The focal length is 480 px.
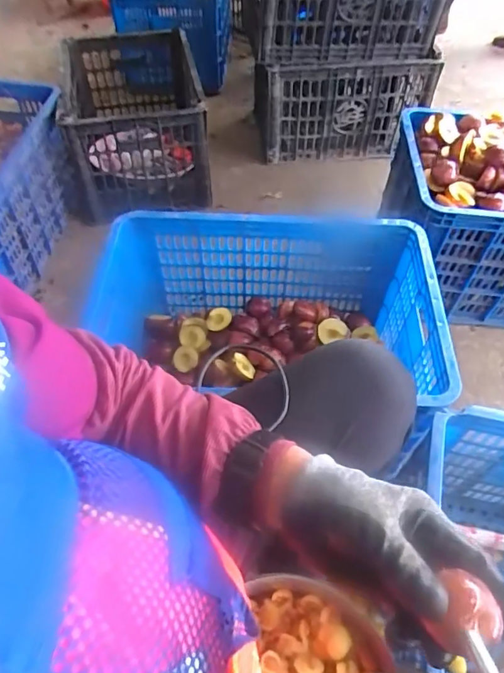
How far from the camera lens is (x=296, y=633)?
1.878 ft

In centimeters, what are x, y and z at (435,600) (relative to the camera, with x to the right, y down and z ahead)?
(9.9, 14.3, 26.1)

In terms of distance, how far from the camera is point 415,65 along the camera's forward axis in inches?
50.59

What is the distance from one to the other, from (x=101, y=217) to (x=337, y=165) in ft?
2.376

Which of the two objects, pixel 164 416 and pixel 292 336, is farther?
pixel 292 336

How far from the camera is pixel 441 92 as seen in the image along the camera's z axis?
225.1 cm

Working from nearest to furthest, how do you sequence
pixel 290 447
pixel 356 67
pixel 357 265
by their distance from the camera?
pixel 290 447 < pixel 357 265 < pixel 356 67

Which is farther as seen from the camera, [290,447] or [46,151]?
[46,151]

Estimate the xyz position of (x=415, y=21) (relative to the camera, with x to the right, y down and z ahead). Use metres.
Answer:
(0.421, -0.811, 1.243)

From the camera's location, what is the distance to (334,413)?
0.541 m

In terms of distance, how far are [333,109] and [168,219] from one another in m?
0.787

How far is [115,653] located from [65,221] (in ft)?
3.837

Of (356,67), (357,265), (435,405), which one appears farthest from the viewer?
(356,67)

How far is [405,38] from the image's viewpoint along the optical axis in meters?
1.317

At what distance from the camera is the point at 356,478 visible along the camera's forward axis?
0.321 m

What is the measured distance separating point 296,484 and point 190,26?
1736 millimetres

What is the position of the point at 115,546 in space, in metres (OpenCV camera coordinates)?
(-0.072, 0.111, 0.254)

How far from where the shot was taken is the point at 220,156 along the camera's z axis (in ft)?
5.008

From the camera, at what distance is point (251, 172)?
153.1 centimetres

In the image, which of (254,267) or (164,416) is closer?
(164,416)

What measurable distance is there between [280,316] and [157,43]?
0.984 meters

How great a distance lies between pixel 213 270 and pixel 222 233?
0.105 m

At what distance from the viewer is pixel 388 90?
1332 millimetres
